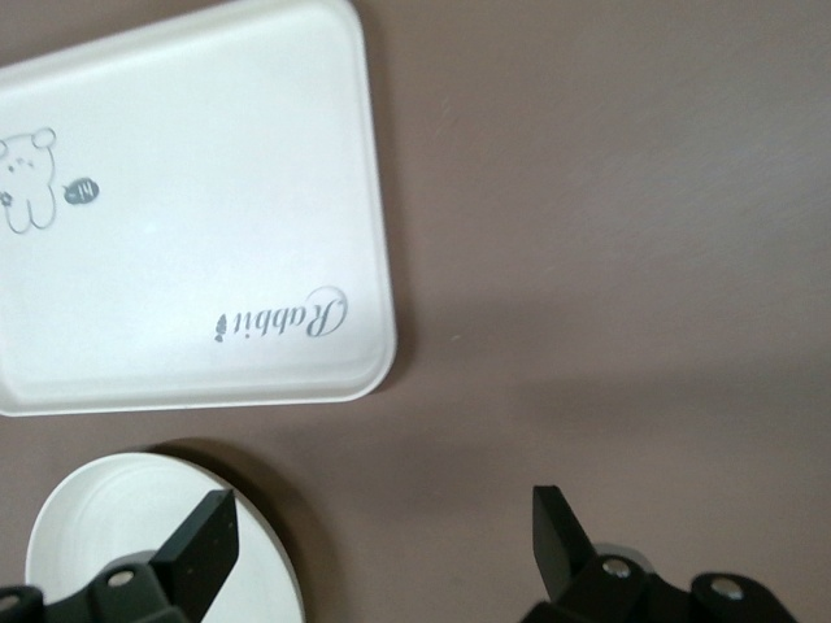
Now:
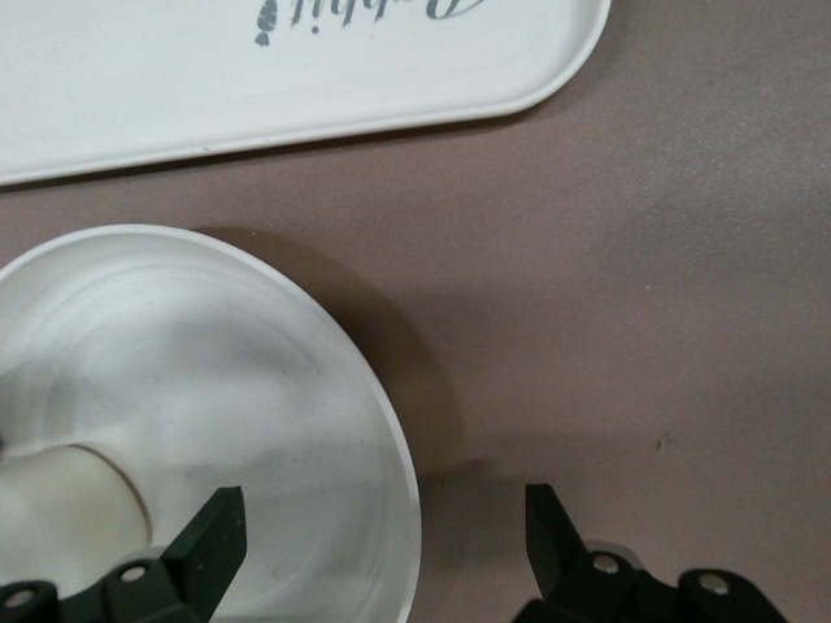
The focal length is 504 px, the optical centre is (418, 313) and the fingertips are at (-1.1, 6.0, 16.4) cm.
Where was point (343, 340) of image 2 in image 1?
[265, 531]
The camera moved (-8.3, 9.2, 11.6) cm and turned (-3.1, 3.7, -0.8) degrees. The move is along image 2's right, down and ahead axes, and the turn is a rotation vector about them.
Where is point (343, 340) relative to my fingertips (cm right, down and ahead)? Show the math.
Same point in image 1: (265, 531)
Lens distortion: small
With the camera's turn undone = (265, 531) rotated by (3.1, -3.7, 0.8) degrees = (230, 501)
Parallax in y = 501 − 340 = 161 px
Pixels from centre = 501 − 313 = 188 px
Depth = (focal length × move down − pixels from centre × move ahead) ÷ parallax = (504 × 9.2 − 188 × 11.6) ÷ 161 = (4636.8 − 2180.8) ÷ 161 = 2456 ÷ 161 = 15.3 cm
Right of the camera = (x − centre x) × depth ÷ focal length = (343 − 418) × 15.3 ÷ 504 = -2.3 cm
Down from the camera = (y − centre y) × depth ÷ focal length = (340 − 313) × 15.3 ÷ 504 = 0.8 cm
Offset = (right, down, depth) − fingertips = (-2.3, 0.8, 15.3) − (-1.1, 6.0, 16.4) = (-1.2, -5.2, -1.1) cm
Between the fingers? no
